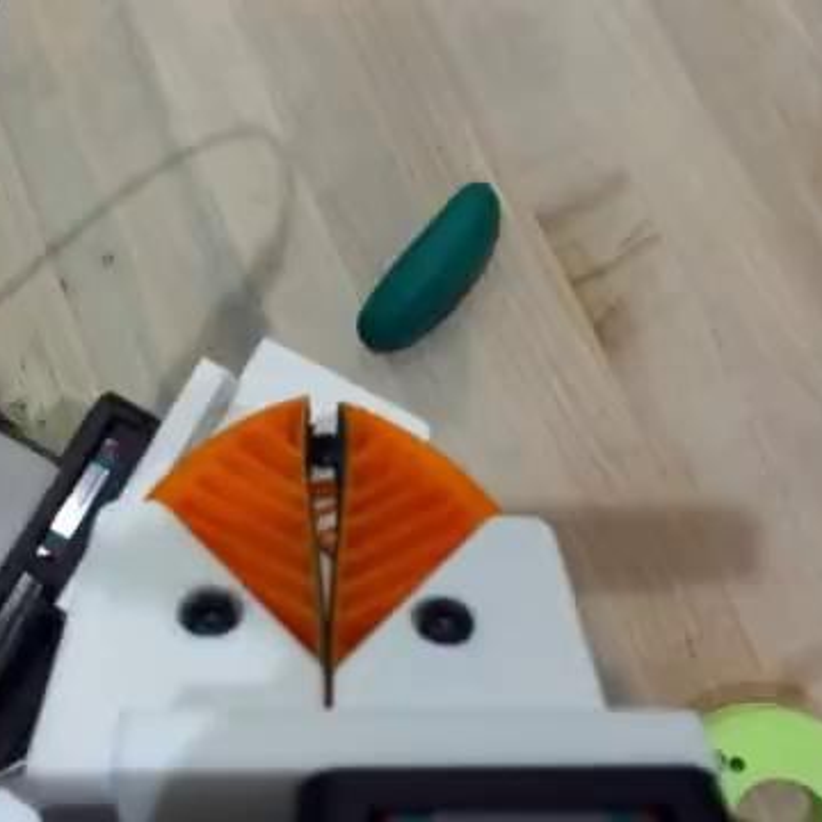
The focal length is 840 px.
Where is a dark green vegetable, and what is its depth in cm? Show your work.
Pixel: (432, 270)
Edges: (370, 350), (499, 195)
Span in the image = sqrt((499 - 370)^2 + (350 - 195)^2) = 202 px
Physical span ≈ 9.1 cm
Distance = focal length * physical span / span in the image = 840 * 9.1 / 202 = 37.8 cm
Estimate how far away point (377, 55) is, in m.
0.42
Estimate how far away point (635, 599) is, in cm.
36.7
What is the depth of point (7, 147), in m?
0.45
